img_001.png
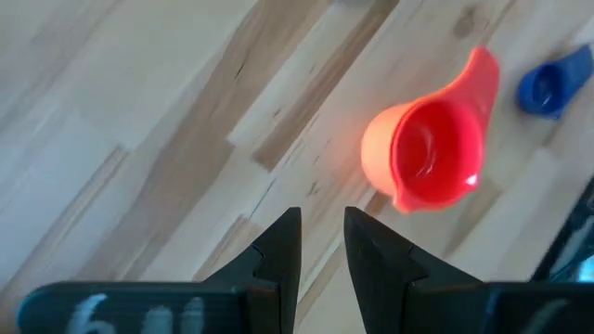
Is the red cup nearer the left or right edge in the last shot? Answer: right
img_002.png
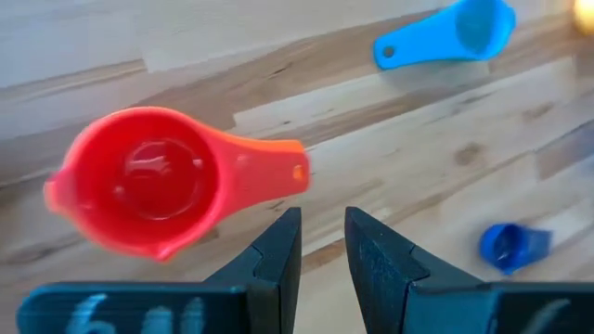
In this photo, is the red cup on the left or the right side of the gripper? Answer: left
